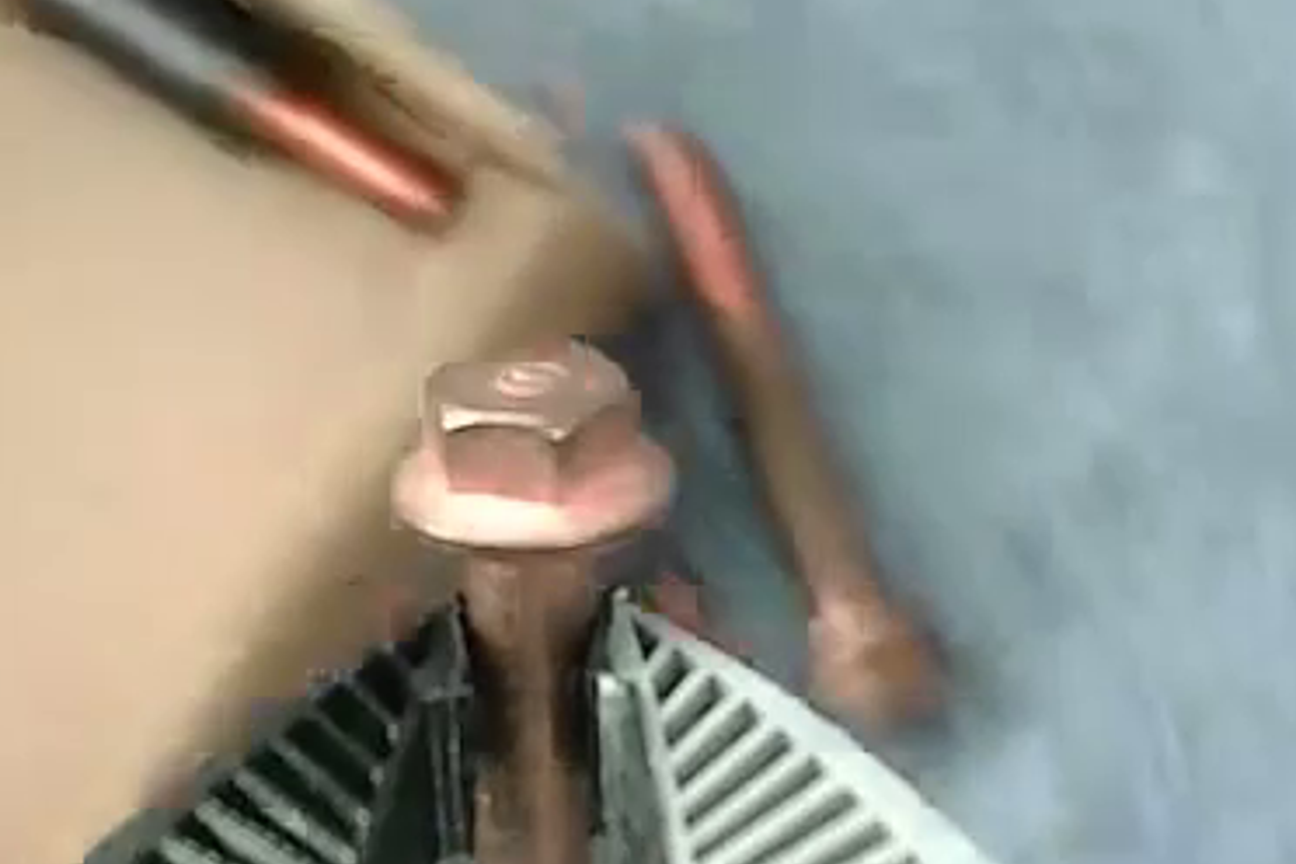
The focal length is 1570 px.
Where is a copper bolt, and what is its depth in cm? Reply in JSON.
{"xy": [876, 663], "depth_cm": 18.6}
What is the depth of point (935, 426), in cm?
19.8
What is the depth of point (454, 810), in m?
0.122
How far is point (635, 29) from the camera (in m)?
0.211
